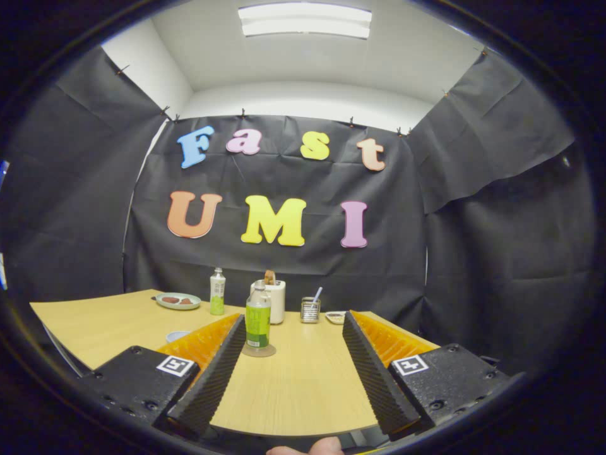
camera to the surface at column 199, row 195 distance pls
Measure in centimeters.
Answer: roughly 105.5 cm
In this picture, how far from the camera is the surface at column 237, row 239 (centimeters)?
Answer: roughly 102.7 cm
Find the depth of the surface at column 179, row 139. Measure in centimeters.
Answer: roughly 112.4 cm
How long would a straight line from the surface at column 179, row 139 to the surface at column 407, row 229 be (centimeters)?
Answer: roughly 165.4 cm
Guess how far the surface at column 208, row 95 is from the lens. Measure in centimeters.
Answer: roughly 142.0 cm
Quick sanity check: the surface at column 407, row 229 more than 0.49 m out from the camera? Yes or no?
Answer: yes
